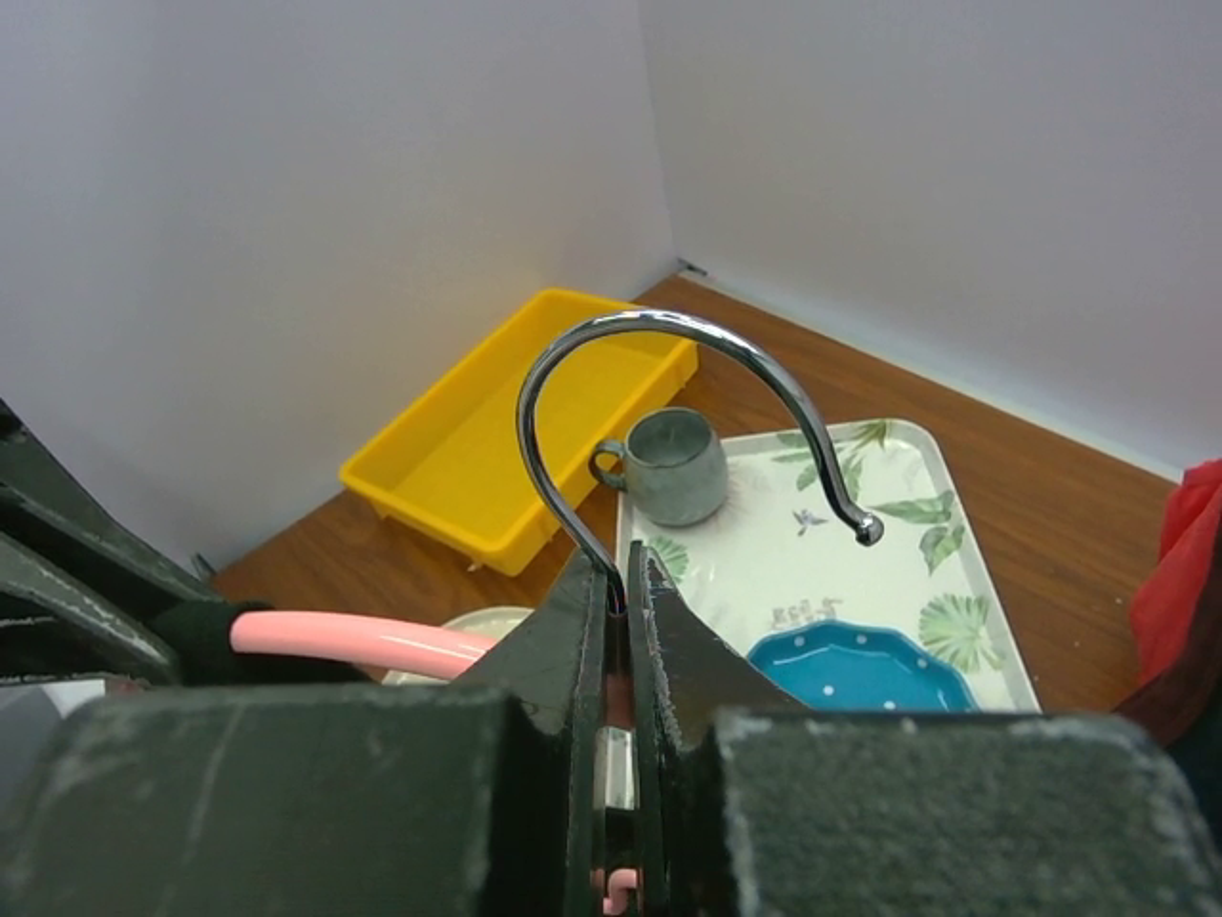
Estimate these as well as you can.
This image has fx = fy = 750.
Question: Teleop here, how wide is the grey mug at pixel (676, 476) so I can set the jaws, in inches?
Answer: 3.8in

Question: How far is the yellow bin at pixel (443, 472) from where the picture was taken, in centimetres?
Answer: 84.9cm

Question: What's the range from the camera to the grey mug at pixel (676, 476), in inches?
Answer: 25.9in

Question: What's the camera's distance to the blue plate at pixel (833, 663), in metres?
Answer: 0.574m

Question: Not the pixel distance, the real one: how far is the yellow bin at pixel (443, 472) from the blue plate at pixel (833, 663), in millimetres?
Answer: 479mm

